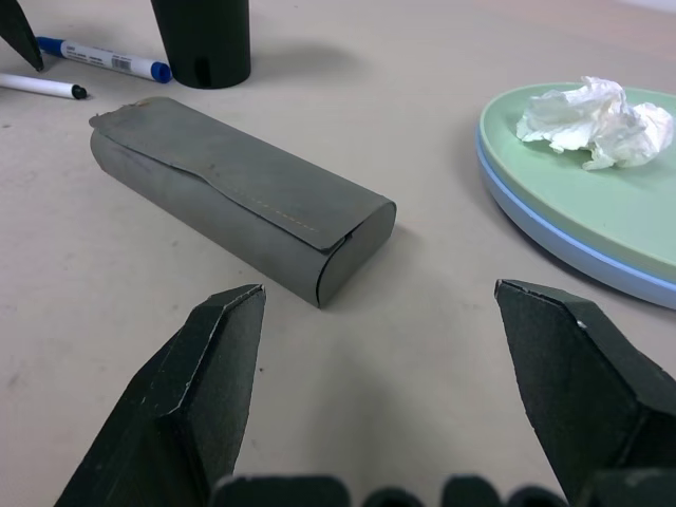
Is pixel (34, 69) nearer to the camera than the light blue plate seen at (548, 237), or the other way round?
light blue plate seen at (548, 237)

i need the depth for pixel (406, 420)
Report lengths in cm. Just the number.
13.7

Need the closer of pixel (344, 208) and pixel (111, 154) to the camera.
pixel (344, 208)

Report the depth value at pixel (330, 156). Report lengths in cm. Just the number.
24.1

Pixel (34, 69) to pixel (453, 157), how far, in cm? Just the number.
30.9

